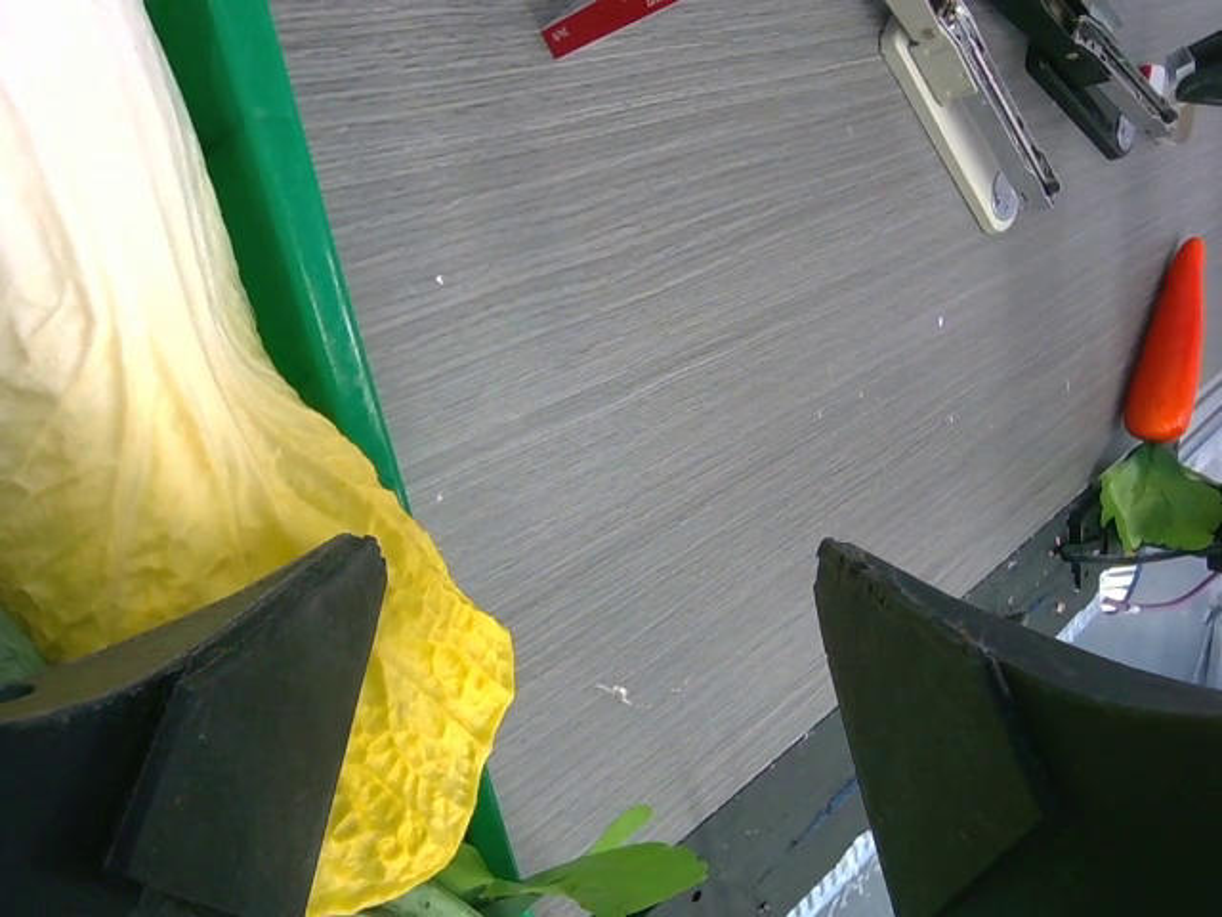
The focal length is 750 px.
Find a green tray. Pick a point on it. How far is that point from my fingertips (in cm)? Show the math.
Where the fingertips would meet: at (595, 554), depth ≈ 14.9 cm
Green tray: at (222, 46), depth ≈ 14.8 cm
Ahead = object depth - fingertip depth = 14.8 - 14.9 = -0.1 cm
Right of the fingertips ≈ -7.5 cm
Down from the fingertips ≈ -10.1 cm
Distance = √(ahead² + right² + down²) = √((-0.1)² + (-7.5)² + (-10.1)²) = 12.6 cm
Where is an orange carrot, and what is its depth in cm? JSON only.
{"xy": [1159, 402], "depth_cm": 58.5}
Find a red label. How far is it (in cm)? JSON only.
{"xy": [566, 39], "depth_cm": 24.7}
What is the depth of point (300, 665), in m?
0.110
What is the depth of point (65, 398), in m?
0.123
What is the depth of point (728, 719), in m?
0.374
